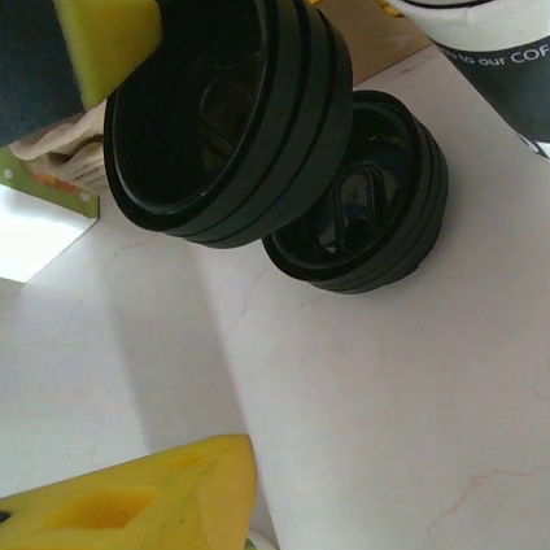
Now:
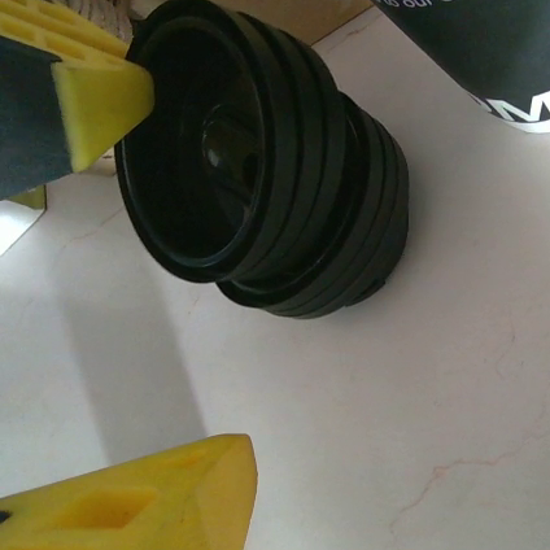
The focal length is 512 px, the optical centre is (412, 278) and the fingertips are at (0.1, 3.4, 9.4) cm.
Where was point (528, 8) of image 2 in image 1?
out of view
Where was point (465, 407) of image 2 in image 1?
[503, 421]
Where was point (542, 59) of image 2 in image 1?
out of view
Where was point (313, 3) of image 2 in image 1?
[370, 43]
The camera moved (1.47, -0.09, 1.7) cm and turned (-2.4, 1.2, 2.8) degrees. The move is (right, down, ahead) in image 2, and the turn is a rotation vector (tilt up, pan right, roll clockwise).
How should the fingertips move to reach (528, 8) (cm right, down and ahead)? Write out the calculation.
In image 1: out of view, so can't triangulate
Estimated depth ≈ 12.3 cm
Right of the camera = (x - centre x) * depth / focal length = (528 - 412) * 12.3 / 512 = 2.8 cm
Down from the camera = (y - centre y) * depth / focal length = (8 - 278) * 12.3 / 512 = -6.5 cm
From the fingertips = (right, down, depth) - fingertips = (2.8, -6.5, 12.3) - (0.1, 3.4, 9.4) = (2.7, -9.9, 2.9) cm
If I closed now, would that point be between the fingertips? no
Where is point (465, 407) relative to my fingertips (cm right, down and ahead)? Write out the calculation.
In image 1: (503, 421)
Lens distortion: small
Without the rotation = (503, 421) rotated by (2.4, -1.2, -2.8) degrees = (497, 393)
Shift in x = 497 - 465 = 32 px
Pixels from centre = 497 - 412 = 85 px
Depth = (focal length * move right - pixels from centre * move ahead) / shift = (512 * 1.47 - 85 * 1.7) / 32 = (752.64 - 144.5) / 32 = 608.14 / 32 = 19.0 cm
Right of the camera = (x - centre x) * depth / focal length = (465 - 412) * 19.0 / 512 = 2.0 cm
Down from the camera = (y - centre y) * depth / focal length = (407 - 278) * 19.0 / 512 = 4.8 cm
From the fingertips = (right, down, depth) - fingertips = (2.0, 4.8, 19.0) - (0.1, 3.4, 9.4) = (1.9, 1.4, 9.6) cm
If I closed now, would that point be between the fingertips? no
